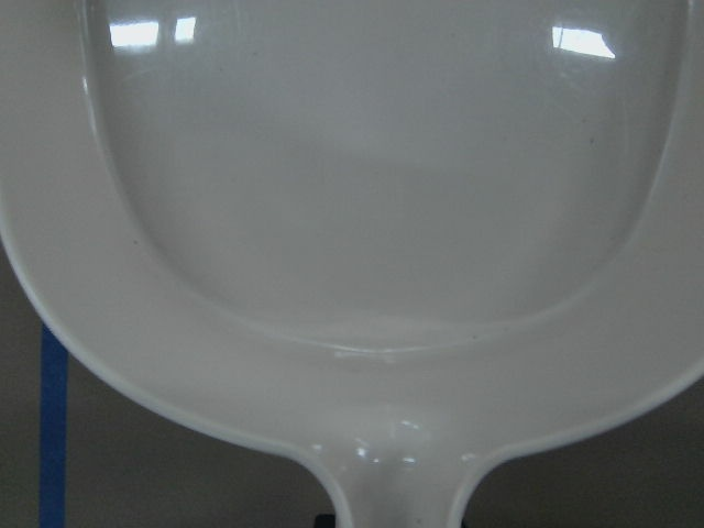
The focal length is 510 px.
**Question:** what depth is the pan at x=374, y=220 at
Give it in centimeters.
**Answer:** 18.7 centimeters

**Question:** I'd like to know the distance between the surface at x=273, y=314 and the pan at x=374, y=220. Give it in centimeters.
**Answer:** 5.0 centimeters

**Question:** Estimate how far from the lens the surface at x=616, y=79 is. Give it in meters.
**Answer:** 0.184 meters

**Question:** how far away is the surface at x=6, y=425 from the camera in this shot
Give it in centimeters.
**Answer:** 20.0 centimeters

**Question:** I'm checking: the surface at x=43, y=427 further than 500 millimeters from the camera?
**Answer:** no

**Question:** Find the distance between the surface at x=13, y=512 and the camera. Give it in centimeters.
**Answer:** 20.4 centimeters

